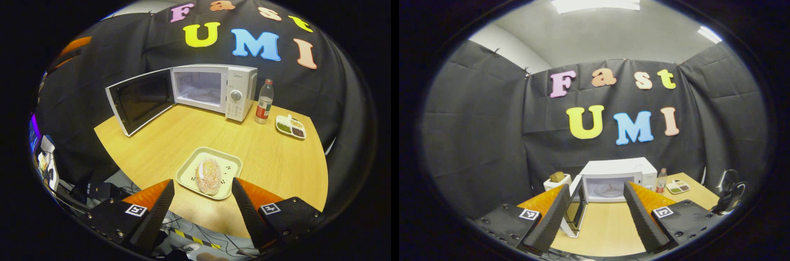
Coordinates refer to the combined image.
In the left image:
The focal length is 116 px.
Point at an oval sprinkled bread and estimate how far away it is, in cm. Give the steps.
Location: (208, 175)
Opposite edges: (195, 177), (221, 177)
Apparent size = 221 - 195 = 26 px
True size ≈ 5.4 cm
Distance from the camera = focal length · true size / apparent size = 116 · 5.4 / 26 = 24.1 cm
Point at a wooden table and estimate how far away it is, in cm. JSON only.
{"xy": [266, 156], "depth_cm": 31.8}
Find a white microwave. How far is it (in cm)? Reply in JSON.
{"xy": [235, 90], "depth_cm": 38.3}
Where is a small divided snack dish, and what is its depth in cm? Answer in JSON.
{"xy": [291, 127], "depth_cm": 40.7}
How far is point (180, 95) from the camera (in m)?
0.601
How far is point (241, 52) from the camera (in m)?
0.602
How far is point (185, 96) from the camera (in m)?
0.608
